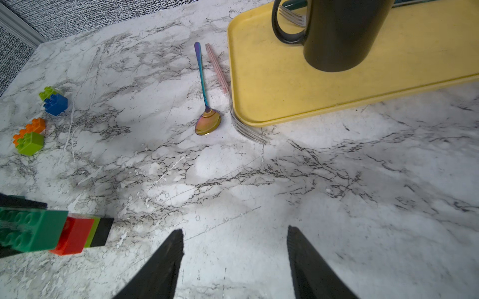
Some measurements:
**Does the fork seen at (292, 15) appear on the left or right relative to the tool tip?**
From what I can see, right.

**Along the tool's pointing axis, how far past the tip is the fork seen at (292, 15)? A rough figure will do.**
0.27m.

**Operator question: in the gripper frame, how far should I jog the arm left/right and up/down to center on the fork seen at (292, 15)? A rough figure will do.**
Go 0.09m to the right and 0.14m up.

